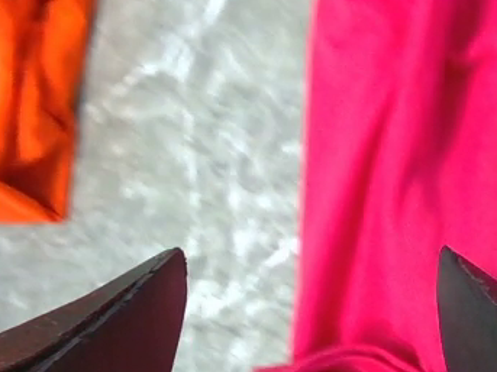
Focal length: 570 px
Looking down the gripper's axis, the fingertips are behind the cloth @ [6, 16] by 24.3 cm.
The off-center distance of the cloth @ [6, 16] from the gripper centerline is 20.7 cm left.
